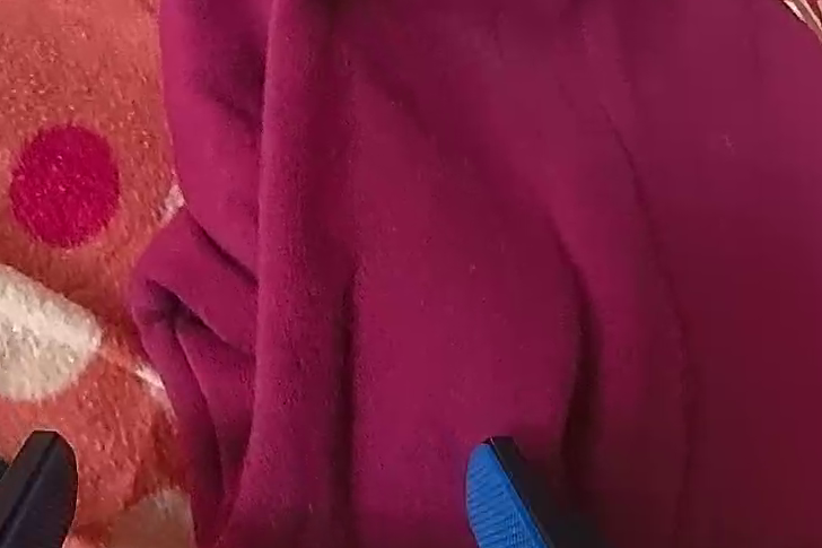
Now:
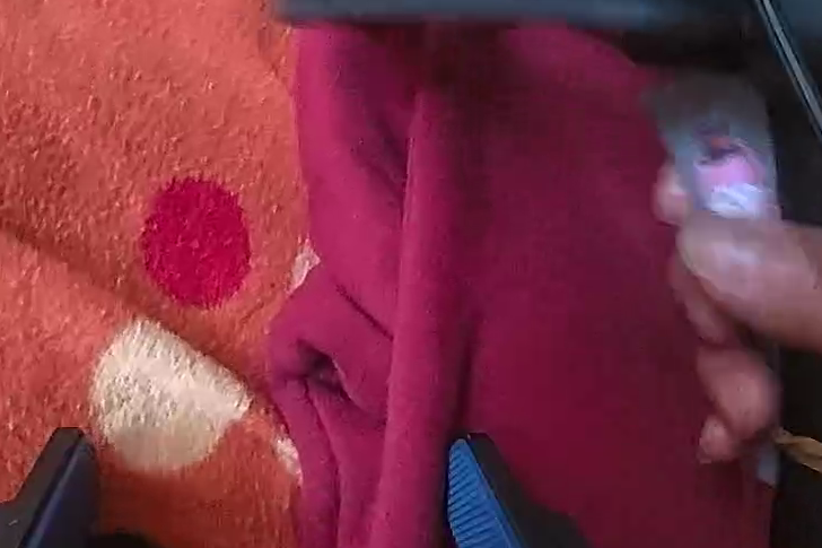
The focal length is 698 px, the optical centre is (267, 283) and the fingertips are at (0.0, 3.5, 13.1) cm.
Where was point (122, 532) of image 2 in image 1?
out of view
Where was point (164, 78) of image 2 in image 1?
[34, 38]
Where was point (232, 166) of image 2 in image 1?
[101, 109]
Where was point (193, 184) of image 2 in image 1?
[60, 132]
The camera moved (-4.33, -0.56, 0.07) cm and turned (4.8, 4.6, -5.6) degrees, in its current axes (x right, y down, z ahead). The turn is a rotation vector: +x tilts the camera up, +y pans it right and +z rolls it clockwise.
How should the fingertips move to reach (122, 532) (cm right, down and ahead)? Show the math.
Same point in image 1: out of view, so can't triangulate
Depth by eye: about 11.8 cm
Right of the camera: about -2.6 cm
Down from the camera: about 4.5 cm
Offset = (right, down, depth) - fingertips = (-2.6, 4.5, 11.8) - (0.0, 3.5, 13.1) = (-2.6, 1.0, -1.3) cm
Between the fingers? maybe
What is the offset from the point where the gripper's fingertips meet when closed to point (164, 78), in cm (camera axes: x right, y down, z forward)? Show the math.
Same point in image 1: (34, 38)
Lens distortion: too large to triangulate
Depth by eye: about 17.0 cm
Right of the camera: about -2.6 cm
Down from the camera: about -5.2 cm
Offset = (right, down, depth) - fingertips = (-2.6, -5.2, 17.0) - (0.0, 3.5, 13.1) = (-2.6, -8.7, 3.9) cm
Between the fingers? no
